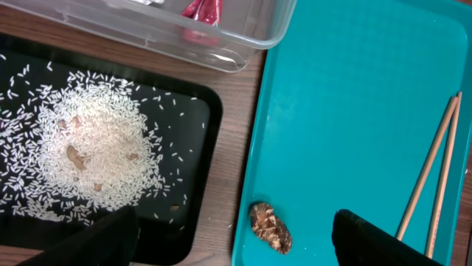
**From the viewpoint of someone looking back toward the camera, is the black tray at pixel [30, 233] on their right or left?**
right

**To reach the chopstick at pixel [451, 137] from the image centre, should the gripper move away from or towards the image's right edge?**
towards

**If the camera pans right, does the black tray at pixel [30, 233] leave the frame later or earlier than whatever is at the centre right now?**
earlier

